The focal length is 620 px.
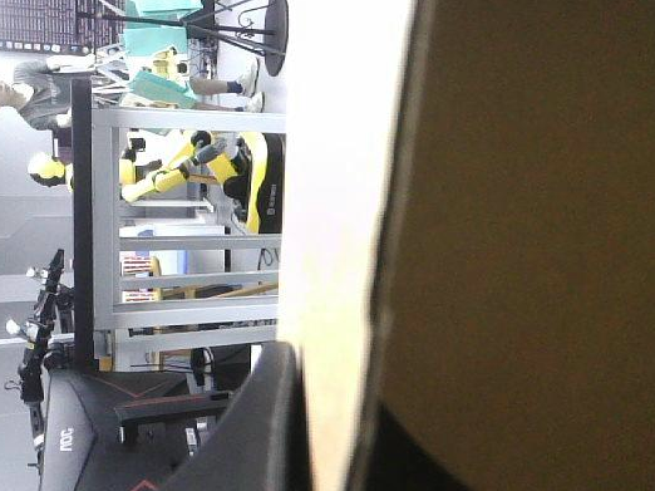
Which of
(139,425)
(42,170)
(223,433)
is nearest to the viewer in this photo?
(223,433)

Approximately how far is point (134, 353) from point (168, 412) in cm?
44.4

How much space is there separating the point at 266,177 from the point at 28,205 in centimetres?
224.3

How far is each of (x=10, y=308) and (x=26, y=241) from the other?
0.499 metres

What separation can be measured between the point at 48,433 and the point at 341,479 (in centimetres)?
178.4

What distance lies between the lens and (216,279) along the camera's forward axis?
3.076 metres

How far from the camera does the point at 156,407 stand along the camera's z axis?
1.674 meters

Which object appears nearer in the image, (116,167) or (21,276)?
(116,167)

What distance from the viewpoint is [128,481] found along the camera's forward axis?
152.5 centimetres

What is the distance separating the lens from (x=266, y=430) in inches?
3.30

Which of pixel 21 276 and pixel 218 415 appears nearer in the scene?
pixel 218 415

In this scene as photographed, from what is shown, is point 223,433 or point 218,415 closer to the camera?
point 223,433

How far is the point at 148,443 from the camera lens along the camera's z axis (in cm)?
164.5

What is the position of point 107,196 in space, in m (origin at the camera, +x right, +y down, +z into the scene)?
(-0.646, -0.144, 1.796)

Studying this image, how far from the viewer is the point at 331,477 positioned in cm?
7.6

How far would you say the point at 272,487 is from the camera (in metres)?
0.071

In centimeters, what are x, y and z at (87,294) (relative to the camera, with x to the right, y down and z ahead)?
(-71.0, 14.5, 182.1)

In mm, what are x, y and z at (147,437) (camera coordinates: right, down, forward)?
(-480, 512, 1665)

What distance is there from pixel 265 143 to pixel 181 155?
775mm

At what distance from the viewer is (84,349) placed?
73.68 inches

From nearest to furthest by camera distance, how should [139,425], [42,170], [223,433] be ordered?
[223,433] → [139,425] → [42,170]

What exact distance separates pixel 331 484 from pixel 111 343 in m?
2.057

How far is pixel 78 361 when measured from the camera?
188.0cm
